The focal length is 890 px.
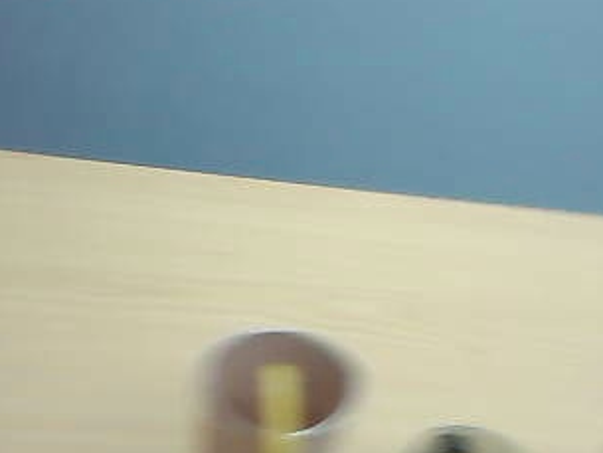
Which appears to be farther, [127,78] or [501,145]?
[501,145]

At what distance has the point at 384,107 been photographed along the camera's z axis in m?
1.861

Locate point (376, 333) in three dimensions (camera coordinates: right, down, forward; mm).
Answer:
(51, 72, 608)

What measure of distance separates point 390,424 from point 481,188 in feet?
5.037

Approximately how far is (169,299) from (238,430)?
0.247m

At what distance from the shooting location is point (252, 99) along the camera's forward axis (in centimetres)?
181.9

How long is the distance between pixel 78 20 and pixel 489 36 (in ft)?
2.644

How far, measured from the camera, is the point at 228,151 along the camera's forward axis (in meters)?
1.875

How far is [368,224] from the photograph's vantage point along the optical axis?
741mm

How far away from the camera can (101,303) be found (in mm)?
594

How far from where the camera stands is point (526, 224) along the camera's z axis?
0.786 m

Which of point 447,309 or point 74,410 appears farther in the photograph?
point 447,309

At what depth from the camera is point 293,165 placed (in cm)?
190.4

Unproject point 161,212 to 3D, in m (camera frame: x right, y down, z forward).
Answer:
(-0.109, -0.011, 0.710)

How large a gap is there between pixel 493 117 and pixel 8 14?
0.987 metres

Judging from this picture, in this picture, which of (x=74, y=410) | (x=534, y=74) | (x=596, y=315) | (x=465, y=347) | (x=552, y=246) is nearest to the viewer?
(x=74, y=410)

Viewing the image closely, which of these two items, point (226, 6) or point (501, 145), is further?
point (501, 145)

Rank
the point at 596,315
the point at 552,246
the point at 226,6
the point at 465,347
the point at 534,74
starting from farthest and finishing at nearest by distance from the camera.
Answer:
the point at 534,74
the point at 226,6
the point at 552,246
the point at 596,315
the point at 465,347

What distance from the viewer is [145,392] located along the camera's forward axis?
0.526 metres

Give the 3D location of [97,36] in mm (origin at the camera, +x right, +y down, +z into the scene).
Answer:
(-384, -361, 1731)

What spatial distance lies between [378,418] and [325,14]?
1.320 m

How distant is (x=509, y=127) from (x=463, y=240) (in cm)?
124.8

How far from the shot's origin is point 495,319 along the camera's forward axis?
0.644 m
